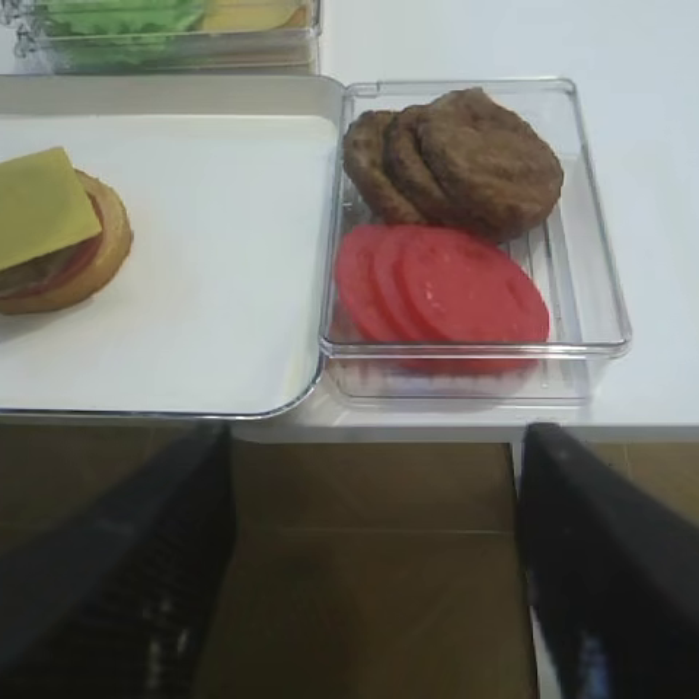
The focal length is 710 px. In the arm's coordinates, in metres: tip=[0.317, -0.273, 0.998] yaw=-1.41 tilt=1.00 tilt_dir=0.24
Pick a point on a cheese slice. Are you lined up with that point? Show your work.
Cheese slice: pixel (12, 211)
Spot straight below the gripper: (427, 674)
Gap right in the picture: about -0.201 m
Gap up in the picture: about 0.208 m
Picture right, in the arm's axes = (cos(yaw), sin(yaw)) = (cos(-1.41), sin(-1.41)) = (0.160, -0.987)
Picture up, in the arm's axes = (-sin(yaw), cos(yaw)) = (0.987, 0.160)
Move = gap right * picture right + gap up * picture up = -0.201 * (0.160, -0.987) + 0.208 * (0.987, 0.160) = (0.173, 0.232) m
Target = tip + move = (0.317, -0.273) + (0.173, 0.232) = (0.490, -0.041) m
Length of the move = sqrt(0.173^2 + 0.232^2) = 0.289 m
Lined up (within 0.02 m)? 0.289 >= 0.02, so no
